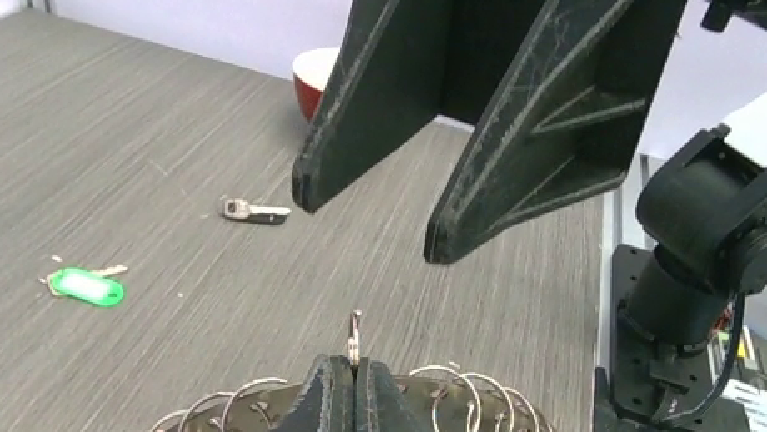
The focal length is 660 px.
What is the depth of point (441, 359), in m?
0.443
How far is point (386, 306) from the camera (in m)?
0.475
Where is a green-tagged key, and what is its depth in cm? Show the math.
Pixel: (75, 282)
Edges: (51, 275), (123, 297)
Size in pixels = √((123 − 51)² + (297 − 275)²) = 75 px
Actual size ≈ 5.2 cm
Distance from the camera = focal length × actual size / size in pixels = 660 × 5.2 / 75 = 45.8 cm
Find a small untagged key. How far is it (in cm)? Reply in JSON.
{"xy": [235, 207], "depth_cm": 53.1}
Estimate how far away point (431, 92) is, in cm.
20.6
